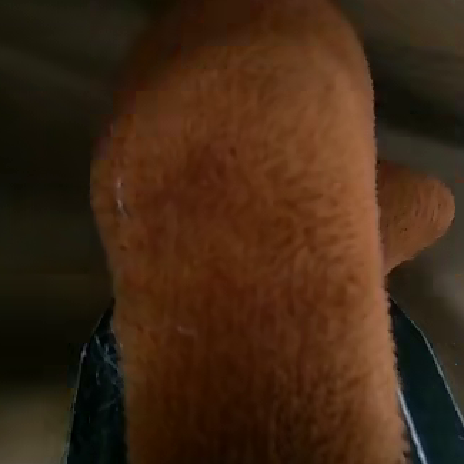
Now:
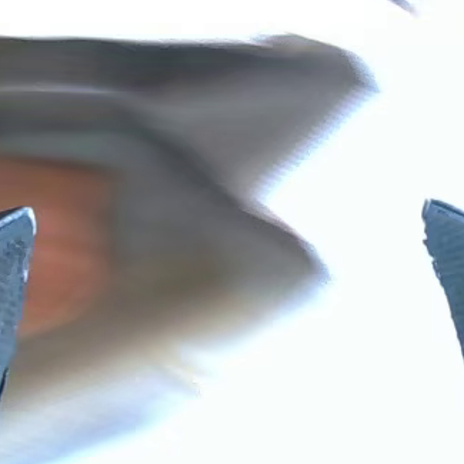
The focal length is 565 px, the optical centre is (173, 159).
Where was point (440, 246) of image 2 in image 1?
on the gripper
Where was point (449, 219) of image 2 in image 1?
on the gripper
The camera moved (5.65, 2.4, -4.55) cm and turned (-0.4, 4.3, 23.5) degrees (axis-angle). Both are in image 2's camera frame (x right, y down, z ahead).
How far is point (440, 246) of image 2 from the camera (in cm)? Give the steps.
Same point in image 1: it moves with the camera, so can't triangulate
Depth: about 9.6 cm
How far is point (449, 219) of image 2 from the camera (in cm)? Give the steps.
Same point in image 1: it moves with the camera, so can't triangulate
Depth: about 9.3 cm
